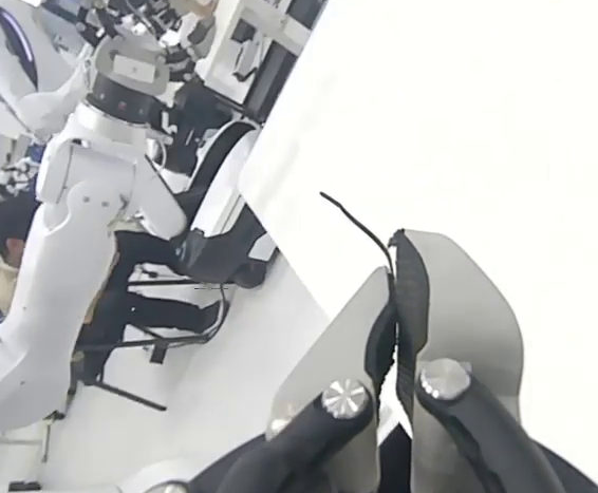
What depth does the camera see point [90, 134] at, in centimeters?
About 66.8 cm
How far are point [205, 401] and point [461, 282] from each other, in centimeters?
About 235.0 cm
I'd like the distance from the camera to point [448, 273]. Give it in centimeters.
About 10.3 cm
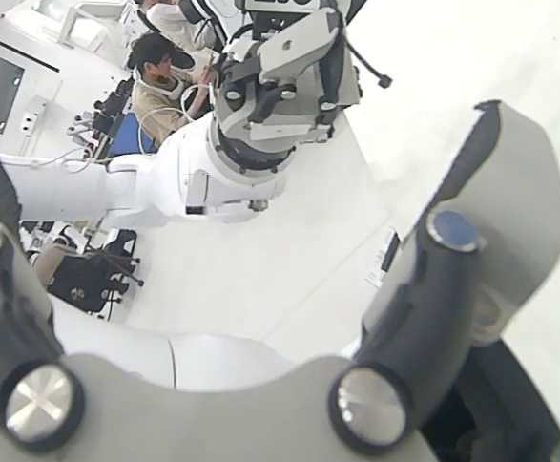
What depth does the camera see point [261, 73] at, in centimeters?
About 21.8 cm
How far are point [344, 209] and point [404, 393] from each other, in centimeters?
About 163.1 cm
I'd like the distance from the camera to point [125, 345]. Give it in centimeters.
About 47.0 cm
